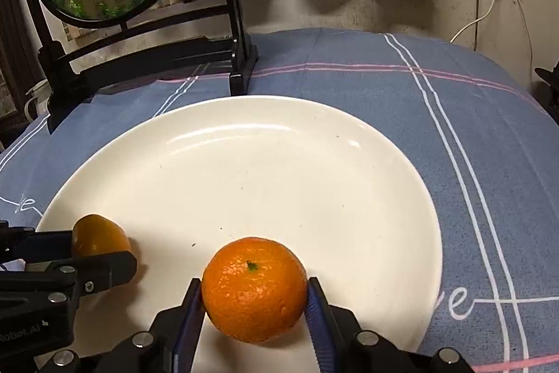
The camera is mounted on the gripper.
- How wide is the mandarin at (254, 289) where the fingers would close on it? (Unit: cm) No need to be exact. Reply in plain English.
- I'd estimate 4 centimeters.
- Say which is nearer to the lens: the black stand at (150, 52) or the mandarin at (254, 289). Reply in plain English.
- That would be the mandarin.
